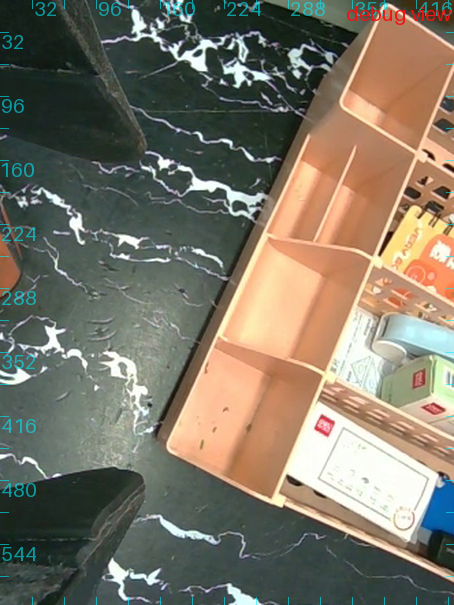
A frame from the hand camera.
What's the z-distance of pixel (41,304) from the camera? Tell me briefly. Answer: 370 mm from the camera.
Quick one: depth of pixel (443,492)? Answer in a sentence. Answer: Pixel (443,492) sits about 404 mm away.
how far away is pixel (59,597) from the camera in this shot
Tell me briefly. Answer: 79 mm.
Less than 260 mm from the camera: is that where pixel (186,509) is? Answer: nope
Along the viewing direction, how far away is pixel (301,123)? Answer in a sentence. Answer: It's roughly 445 mm from the lens.
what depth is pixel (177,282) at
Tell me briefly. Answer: 399 mm.
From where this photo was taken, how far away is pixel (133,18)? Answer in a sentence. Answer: Pixel (133,18) sits about 417 mm away.
